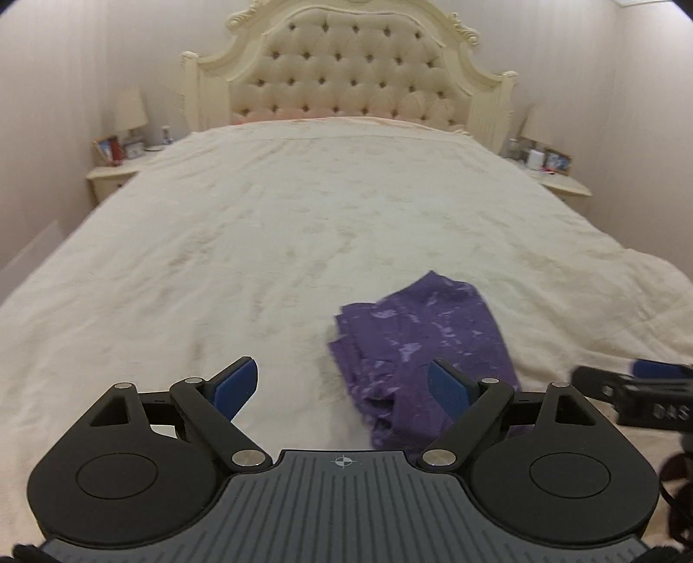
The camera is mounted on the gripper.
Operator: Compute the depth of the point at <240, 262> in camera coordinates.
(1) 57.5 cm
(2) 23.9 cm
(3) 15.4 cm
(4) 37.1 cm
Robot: (1)
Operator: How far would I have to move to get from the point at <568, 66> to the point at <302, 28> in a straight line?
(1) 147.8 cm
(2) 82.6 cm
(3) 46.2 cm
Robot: (1)
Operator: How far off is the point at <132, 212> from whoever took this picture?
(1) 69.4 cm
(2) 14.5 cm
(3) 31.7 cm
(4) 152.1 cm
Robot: (1)
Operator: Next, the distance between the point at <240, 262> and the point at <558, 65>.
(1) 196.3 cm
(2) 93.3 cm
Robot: (1)
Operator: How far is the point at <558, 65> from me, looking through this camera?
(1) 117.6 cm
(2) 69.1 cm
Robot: (1)
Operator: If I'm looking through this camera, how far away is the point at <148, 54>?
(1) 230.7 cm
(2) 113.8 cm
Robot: (2)
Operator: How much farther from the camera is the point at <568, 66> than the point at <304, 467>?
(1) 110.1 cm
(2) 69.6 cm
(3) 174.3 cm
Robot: (1)
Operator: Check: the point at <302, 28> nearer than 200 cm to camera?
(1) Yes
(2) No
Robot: (1)
